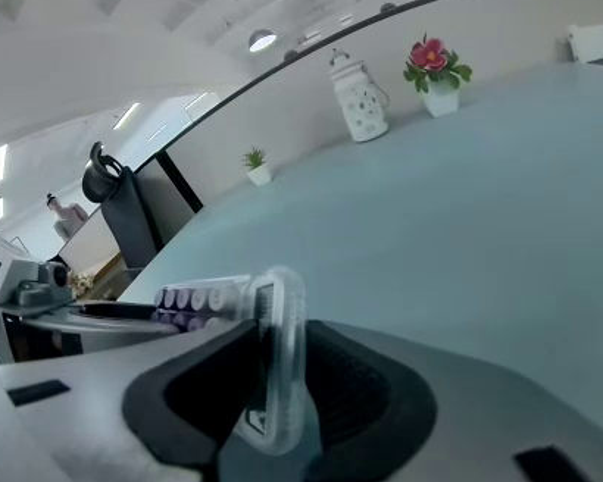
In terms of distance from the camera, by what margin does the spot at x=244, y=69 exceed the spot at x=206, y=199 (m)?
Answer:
3.79
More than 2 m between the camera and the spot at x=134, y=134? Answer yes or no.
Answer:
yes
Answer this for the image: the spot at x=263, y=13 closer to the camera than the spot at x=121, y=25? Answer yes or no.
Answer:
no
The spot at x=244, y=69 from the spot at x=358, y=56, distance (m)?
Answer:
5.88
